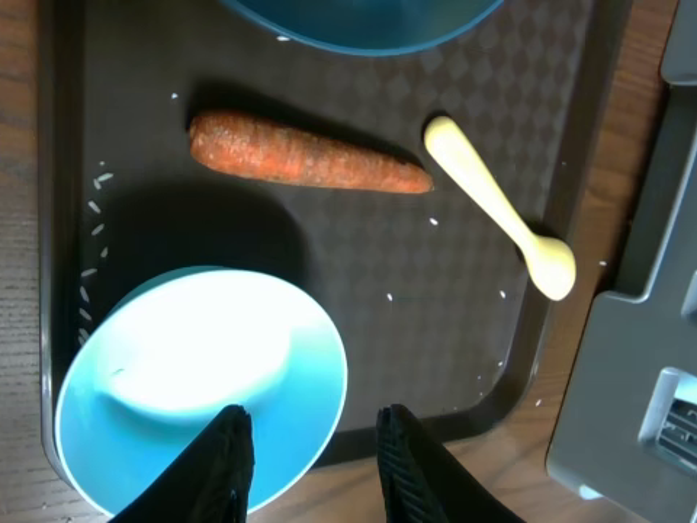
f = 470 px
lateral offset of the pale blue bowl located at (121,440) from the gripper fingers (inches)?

left: 3.4 in

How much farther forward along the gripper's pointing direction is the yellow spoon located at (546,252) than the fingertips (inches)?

around 7.7 in

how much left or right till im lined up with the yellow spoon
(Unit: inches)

right: 5.8 in

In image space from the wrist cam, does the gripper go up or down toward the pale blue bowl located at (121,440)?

down

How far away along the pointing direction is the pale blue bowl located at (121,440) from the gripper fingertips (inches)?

around 3.4 in

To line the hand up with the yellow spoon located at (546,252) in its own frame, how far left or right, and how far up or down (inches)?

right: 5.8 in / down: 2.0 in

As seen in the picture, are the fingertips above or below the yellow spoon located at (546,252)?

below

